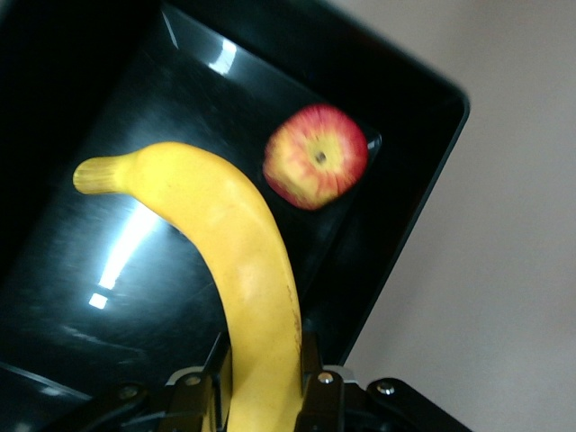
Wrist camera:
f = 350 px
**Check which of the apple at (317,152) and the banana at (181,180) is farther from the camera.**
The apple, by depth.

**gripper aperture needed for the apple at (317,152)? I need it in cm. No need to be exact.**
I'd estimate 7 cm.

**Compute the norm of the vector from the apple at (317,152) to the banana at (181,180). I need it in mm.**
Just about 108 mm.

